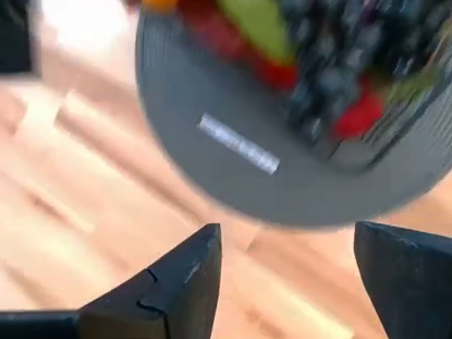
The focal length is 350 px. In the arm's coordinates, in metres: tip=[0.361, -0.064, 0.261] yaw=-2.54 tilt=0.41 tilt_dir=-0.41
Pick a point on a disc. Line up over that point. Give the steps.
Disc: at (305, 192)
Going straight down, the gripper lands at: (326, 191)
Gap right in the image ≈ -0.021 m
Gap up in the image ≈ -0.001 m
Image right, in the arm's axes = (cos(yaw), sin(yaw)) = (cos(-2.54), sin(-2.54)) = (-0.824, -0.566)
Image up, in the arm's axes = (-sin(yaw), cos(yaw)) = (0.566, -0.824)
Move = gap right × image right + gap up × image up = -0.021 × (-0.824, -0.566) + (-0.001) × (0.566, -0.824) = (0.017, 0.013) m
Goal = tip + move = (0.361, -0.064) + (0.017, 0.013) = (0.378, -0.051) m
Length of the move = √(0.017² + 0.013²) = 0.021 m
Lined up before the move (within 0.02 m)? 0.021 ≥ 0.02, so no
